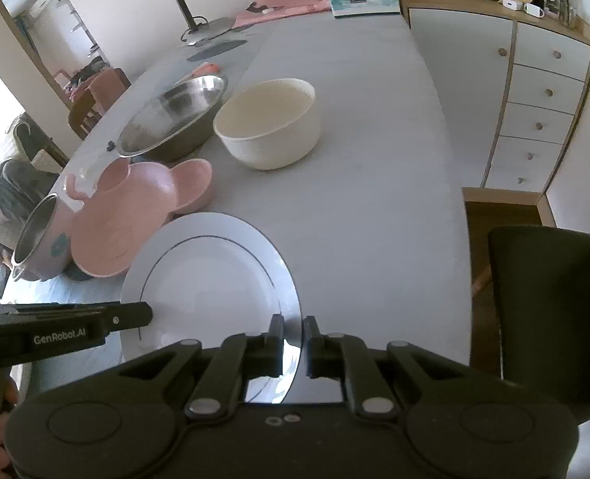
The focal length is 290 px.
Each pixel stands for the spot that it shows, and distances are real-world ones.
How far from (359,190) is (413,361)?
0.211 m

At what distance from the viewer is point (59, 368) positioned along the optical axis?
10.00 inches

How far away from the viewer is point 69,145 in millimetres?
1702

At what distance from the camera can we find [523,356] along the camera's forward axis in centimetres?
37.7

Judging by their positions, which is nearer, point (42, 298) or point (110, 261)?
point (110, 261)

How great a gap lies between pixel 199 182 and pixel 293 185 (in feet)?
0.336

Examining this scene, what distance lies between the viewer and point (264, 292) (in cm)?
16.9

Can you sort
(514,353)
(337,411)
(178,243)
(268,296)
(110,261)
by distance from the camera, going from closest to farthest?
(337,411) < (268,296) < (178,243) < (110,261) < (514,353)

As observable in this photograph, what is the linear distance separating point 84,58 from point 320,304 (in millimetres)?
4357

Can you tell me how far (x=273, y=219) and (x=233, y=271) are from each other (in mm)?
106

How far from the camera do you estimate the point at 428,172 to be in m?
0.257

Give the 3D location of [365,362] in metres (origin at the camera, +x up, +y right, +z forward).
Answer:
(-0.034, 0.020, 0.076)

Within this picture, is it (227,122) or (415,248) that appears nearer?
(415,248)

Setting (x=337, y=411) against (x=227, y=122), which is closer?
(x=337, y=411)

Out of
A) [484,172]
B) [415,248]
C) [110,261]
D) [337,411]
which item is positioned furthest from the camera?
[484,172]

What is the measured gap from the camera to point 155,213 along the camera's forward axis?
0.331 meters

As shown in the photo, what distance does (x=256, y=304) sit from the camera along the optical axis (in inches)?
6.66

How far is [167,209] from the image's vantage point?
12.68 inches

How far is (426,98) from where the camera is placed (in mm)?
316

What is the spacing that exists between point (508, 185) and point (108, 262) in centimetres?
125.2

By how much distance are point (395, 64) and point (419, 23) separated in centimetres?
33.6

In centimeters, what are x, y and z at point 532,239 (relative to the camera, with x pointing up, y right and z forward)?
(0.8, 50.9, 47.7)

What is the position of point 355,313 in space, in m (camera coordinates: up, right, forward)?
(-0.055, 0.044, 0.209)
